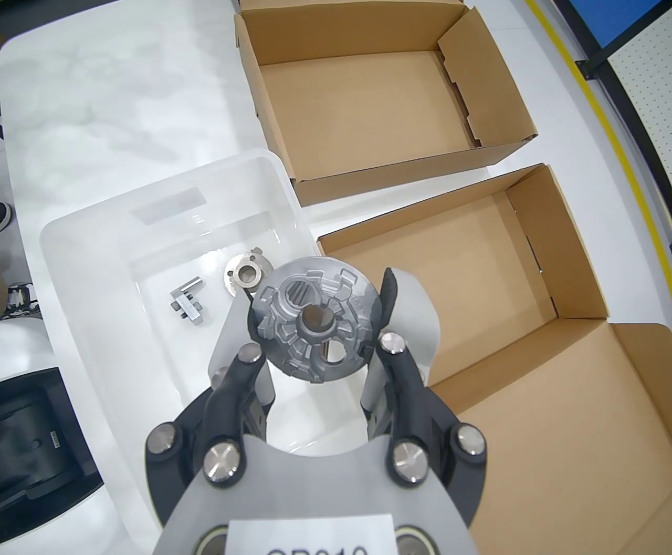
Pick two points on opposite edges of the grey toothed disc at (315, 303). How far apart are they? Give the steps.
Physical size ≈ 5.3 cm
Endpoints: (306, 257), (332, 380)
Size in the image = √((332 - 306)² + (380 - 257)²) = 126 px
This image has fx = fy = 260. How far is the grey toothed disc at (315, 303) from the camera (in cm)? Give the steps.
Distance = focal length · physical size / size in the image = 260 · 5.3 / 126 = 10.9 cm
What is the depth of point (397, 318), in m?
0.09
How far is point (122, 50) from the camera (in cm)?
30.8
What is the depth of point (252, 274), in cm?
27.8
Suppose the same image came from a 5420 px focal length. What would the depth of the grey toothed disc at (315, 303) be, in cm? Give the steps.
Distance = focal length · physical size / size in the image = 5420 · 5.3 / 126 = 228.0 cm
